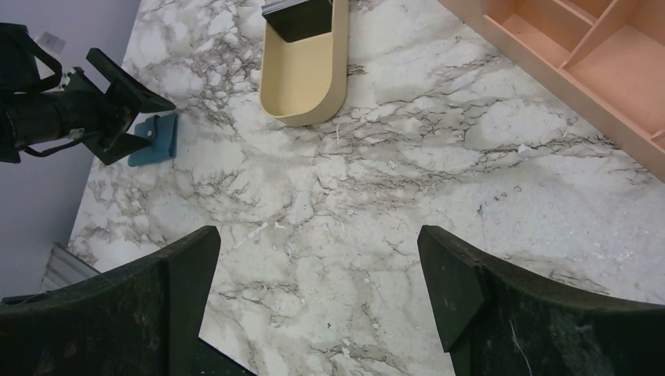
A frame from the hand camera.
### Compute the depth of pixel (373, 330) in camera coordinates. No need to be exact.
Relative to the camera, pixel (373, 330) sits at a depth of 34 cm.

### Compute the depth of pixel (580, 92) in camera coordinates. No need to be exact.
Relative to the camera, pixel (580, 92) sits at a depth of 26 cm.

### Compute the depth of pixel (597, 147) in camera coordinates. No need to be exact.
Relative to the camera, pixel (597, 147) sits at a depth of 28 cm.

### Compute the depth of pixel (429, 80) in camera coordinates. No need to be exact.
Relative to the camera, pixel (429, 80) sits at a depth of 36 cm.

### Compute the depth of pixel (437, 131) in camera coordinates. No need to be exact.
Relative to the camera, pixel (437, 131) sits at a depth of 34 cm.

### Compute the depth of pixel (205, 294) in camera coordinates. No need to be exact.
Relative to the camera, pixel (205, 294) sits at a depth of 13 cm.

